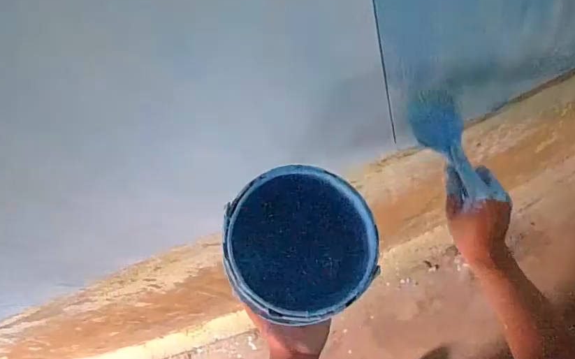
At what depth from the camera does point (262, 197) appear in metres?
0.43

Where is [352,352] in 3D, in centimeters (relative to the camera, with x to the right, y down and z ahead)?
(18.3, 58.2, 134.9)

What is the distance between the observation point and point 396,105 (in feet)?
1.89

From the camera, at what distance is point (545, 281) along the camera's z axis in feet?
4.17

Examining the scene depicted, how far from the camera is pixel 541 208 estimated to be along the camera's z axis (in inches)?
52.46

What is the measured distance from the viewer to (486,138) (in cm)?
81.4

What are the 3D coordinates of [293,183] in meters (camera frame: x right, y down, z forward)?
(0.007, 0.004, 0.438)

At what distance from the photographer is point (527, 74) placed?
0.63 meters

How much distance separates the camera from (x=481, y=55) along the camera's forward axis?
539 millimetres

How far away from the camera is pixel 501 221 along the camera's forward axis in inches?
19.06

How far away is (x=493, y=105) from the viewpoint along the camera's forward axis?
68.2cm

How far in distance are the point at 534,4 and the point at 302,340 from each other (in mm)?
540

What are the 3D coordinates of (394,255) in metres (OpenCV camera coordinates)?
(0.342, 0.257, 1.380)
